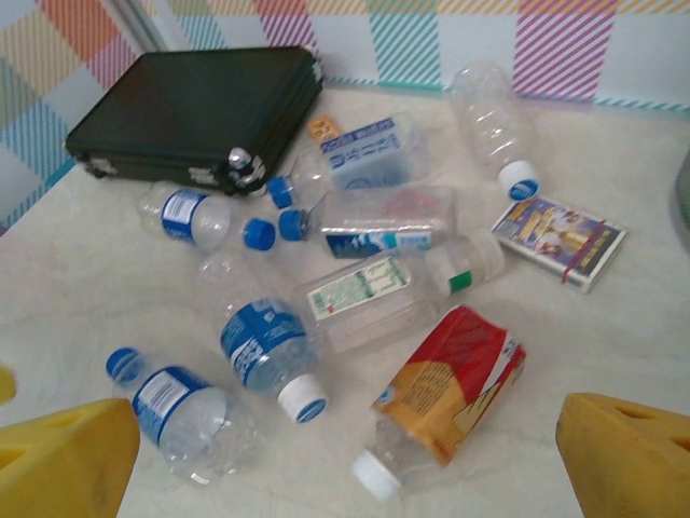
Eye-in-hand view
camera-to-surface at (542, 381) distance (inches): 12
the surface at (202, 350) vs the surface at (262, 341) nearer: surface at (262, 341)
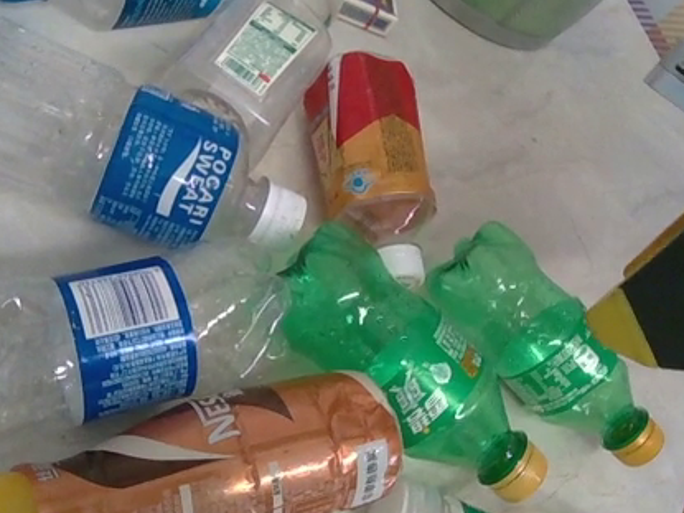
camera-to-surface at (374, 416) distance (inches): 10
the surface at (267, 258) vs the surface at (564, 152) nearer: surface at (267, 258)
